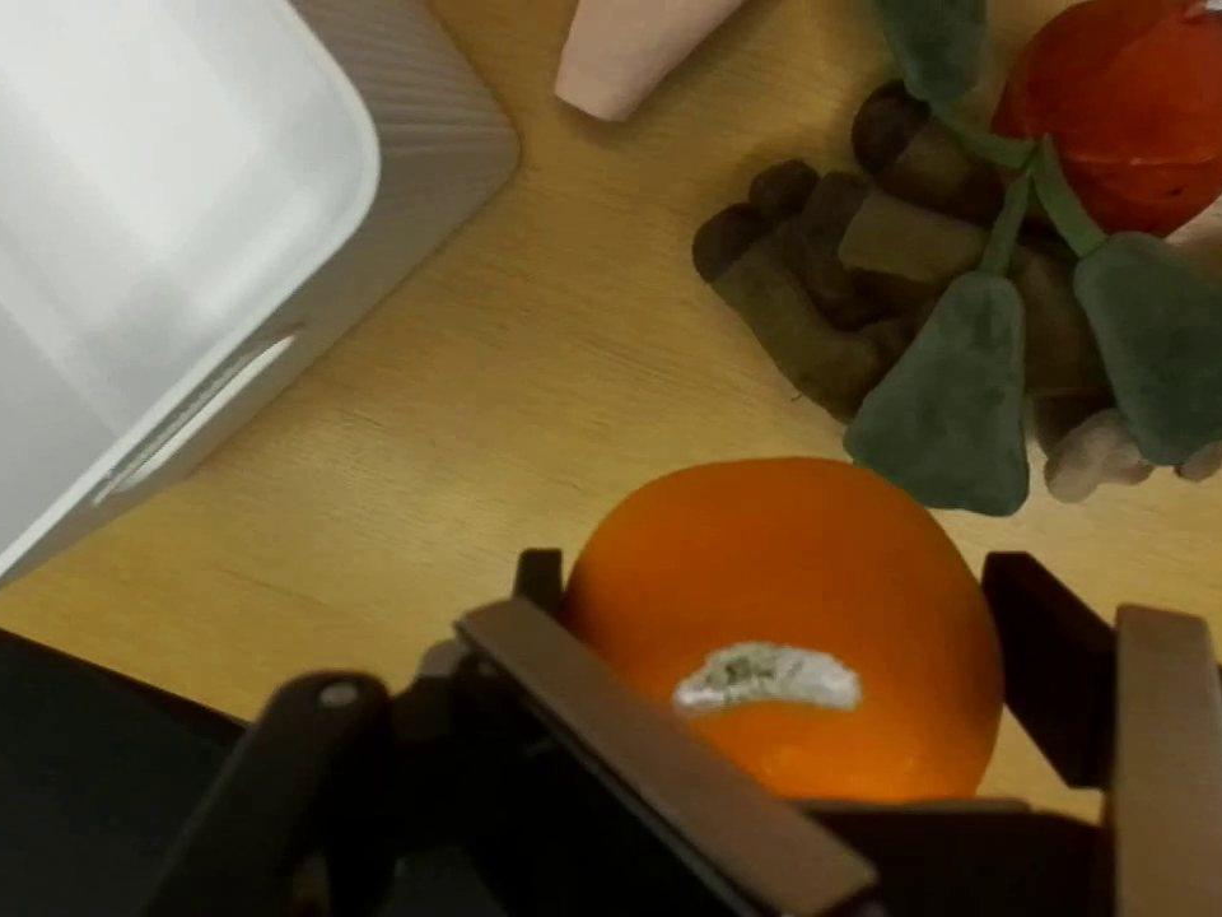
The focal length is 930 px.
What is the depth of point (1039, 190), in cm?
29.9
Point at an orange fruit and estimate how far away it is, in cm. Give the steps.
Position in the image: (782, 555)
Edge pixels: (637, 492), (990, 755)
Size in the image = sqrt((990 - 637)**2 + (755 - 492)**2) = 440 px
Actual size ~ 6.6 cm
Distance = focal length * actual size / size in the image = 930 * 6.6 / 440 = 13.9 cm
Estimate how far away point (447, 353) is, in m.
0.433
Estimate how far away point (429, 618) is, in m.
0.485
